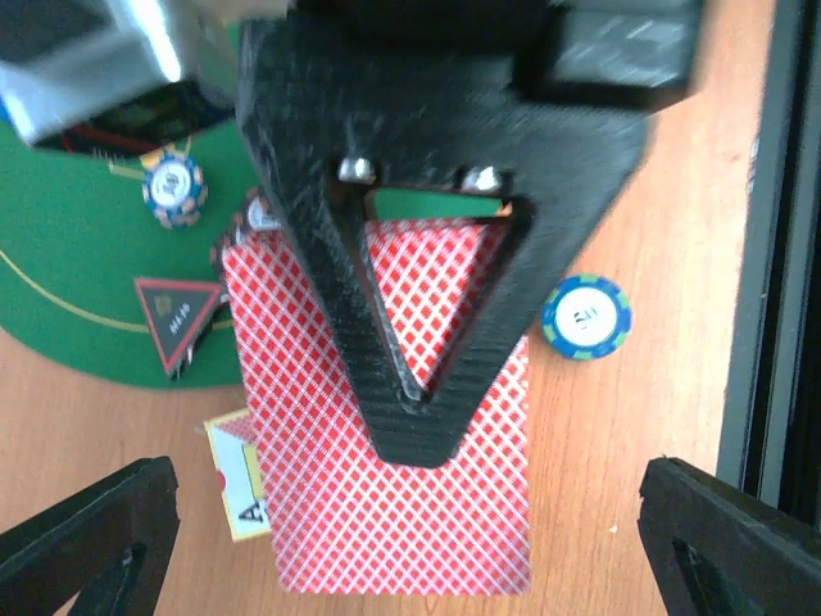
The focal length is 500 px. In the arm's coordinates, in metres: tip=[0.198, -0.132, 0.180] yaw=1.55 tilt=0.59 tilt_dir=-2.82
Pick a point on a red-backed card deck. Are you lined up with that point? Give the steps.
Red-backed card deck: at (361, 525)
Spot straight below the gripper: (424, 475)
Offset right in the picture ~ -0.019 m
Offset up in the picture ~ -0.015 m
Picture right, in the arm's axes = (cos(yaw), sin(yaw)) = (cos(1.55), sin(1.55)) = (0.021, 1.000)
Picture up, in the arm's axes = (-sin(yaw), cos(yaw)) = (-1.000, 0.021)
Move = offset right * picture right + offset up * picture up = -0.019 * (0.021, 1.000) + (-0.015) * (-1.000, 0.021) = (0.015, -0.019) m
Goal = tip + move = (0.198, -0.132) + (0.015, -0.019) = (0.213, -0.151) m
Length of the move = sqrt(0.015**2 + (-0.019)**2) = 0.024 m
Lined up (within 0.02 m)? 0.024 >= 0.02, so no
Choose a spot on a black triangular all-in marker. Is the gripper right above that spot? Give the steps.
Black triangular all-in marker: at (177, 307)
Spot straight below the gripper: (424, 475)
Offset right in the picture ~ -0.174 m
Offset up in the picture ~ 0.060 m
Picture right, in the arm's axes = (cos(yaw), sin(yaw)) = (cos(1.55), sin(1.55)) = (0.021, 1.000)
Picture up, in the arm's axes = (-sin(yaw), cos(yaw)) = (-1.000, 0.021)
Move = offset right * picture right + offset up * picture up = -0.174 * (0.021, 1.000) + 0.060 * (-1.000, 0.021) = (-0.064, -0.173) m
Goal = tip + move = (0.198, -0.132) + (-0.064, -0.173) = (0.134, -0.305) m
Length of the move = sqrt((-0.064)**2 + (-0.173)**2) = 0.184 m
Lined up (within 0.02 m)? 0.184 >= 0.02, so no
